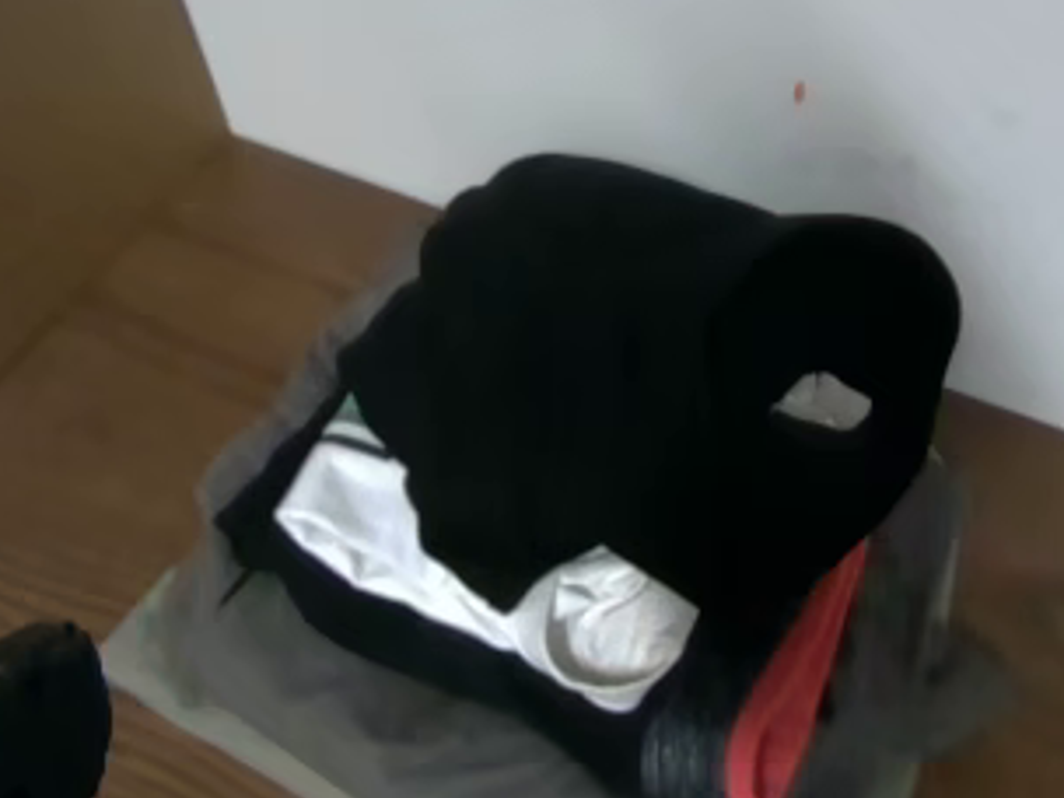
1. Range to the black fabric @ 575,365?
About 44.3 cm.
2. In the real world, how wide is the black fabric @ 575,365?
About 22.4 cm.
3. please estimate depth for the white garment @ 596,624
About 43.0 cm.
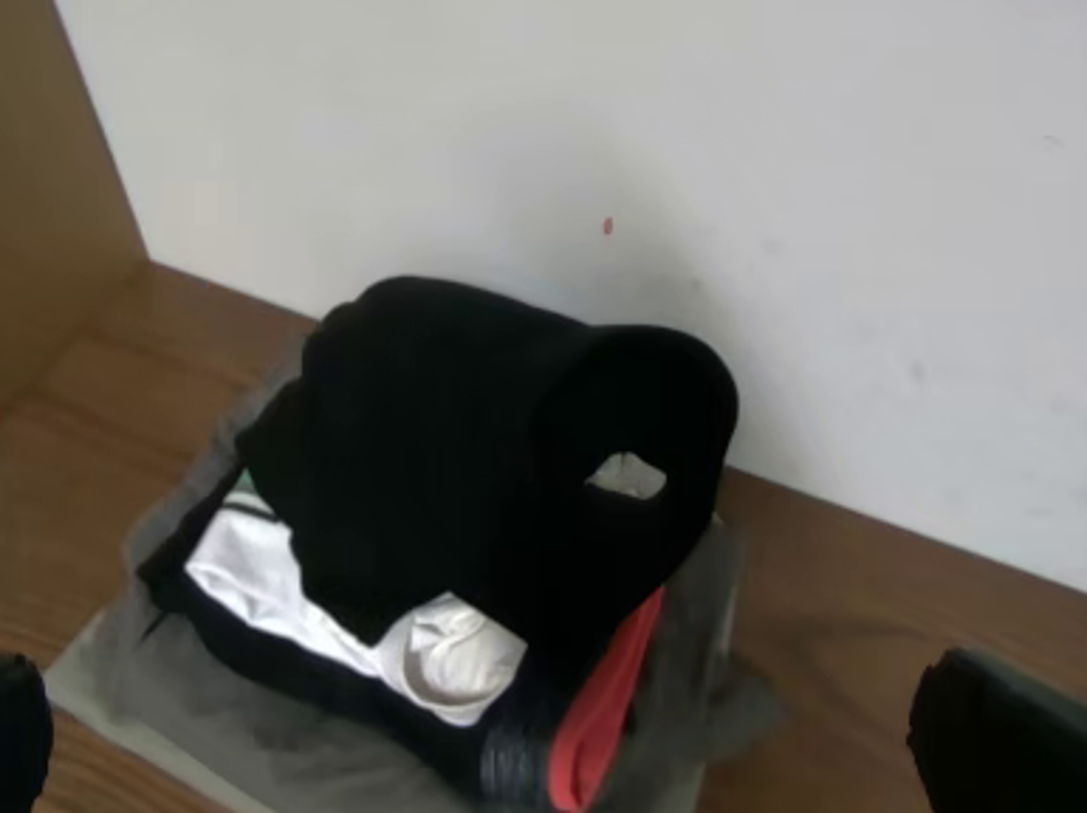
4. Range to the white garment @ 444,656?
About 43.1 cm.
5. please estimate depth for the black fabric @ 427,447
About 44.3 cm.
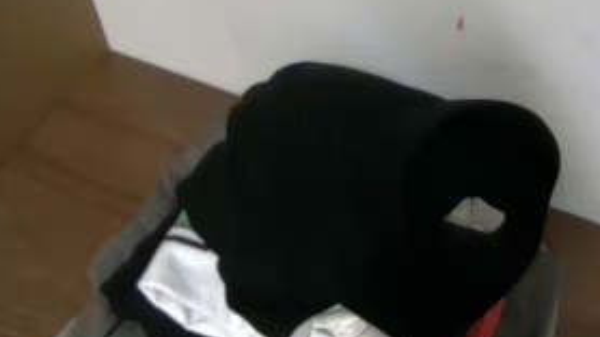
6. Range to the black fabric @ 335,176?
About 44.9 cm.
